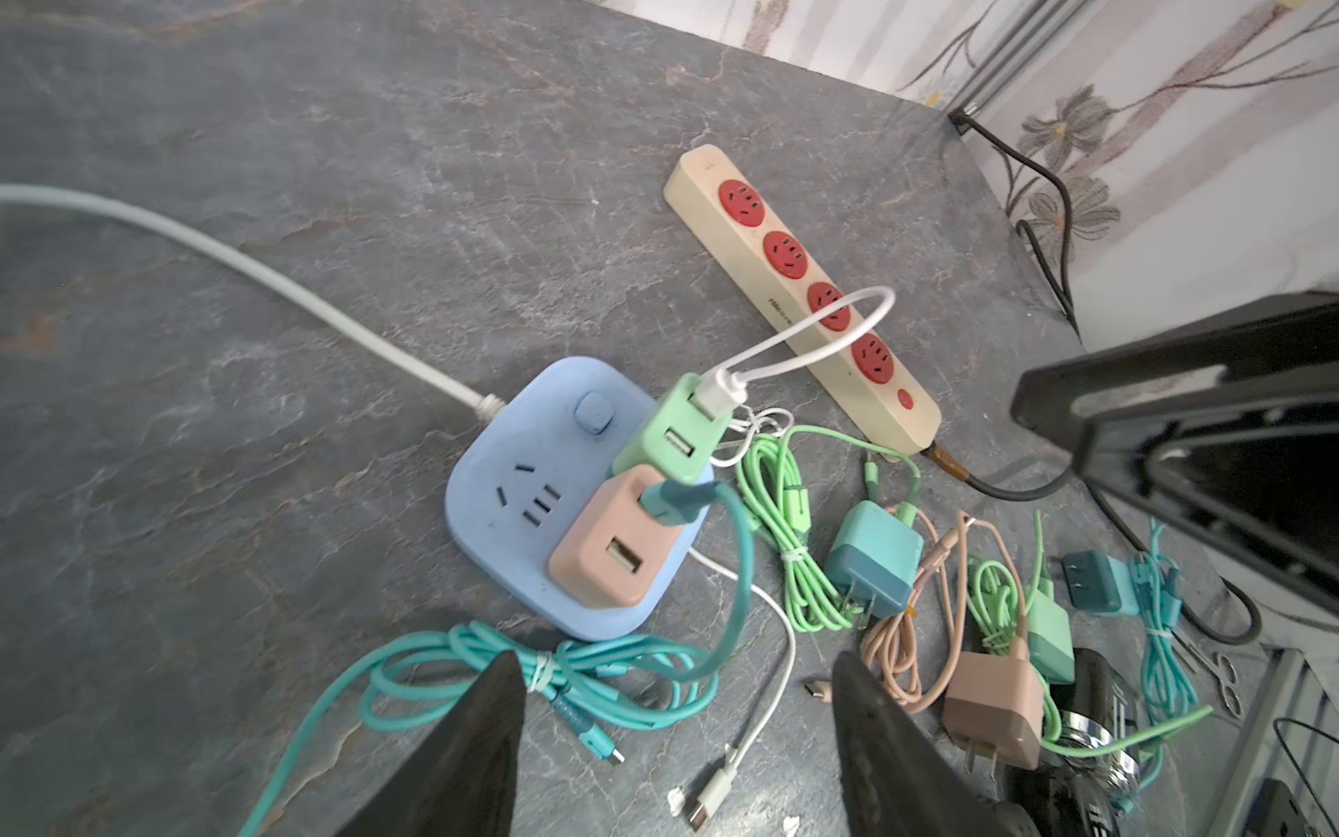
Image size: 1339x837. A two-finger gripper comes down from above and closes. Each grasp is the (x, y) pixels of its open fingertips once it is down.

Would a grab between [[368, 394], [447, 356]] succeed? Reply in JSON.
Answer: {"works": true}

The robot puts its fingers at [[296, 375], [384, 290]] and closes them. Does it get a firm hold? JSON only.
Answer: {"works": true}

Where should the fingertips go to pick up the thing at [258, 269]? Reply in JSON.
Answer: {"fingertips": [[303, 345], [354, 298]]}

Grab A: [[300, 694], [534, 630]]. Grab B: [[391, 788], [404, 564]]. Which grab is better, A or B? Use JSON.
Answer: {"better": "B", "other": "blocked"}

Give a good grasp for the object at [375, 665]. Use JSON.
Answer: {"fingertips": [[413, 598], [415, 738]]}

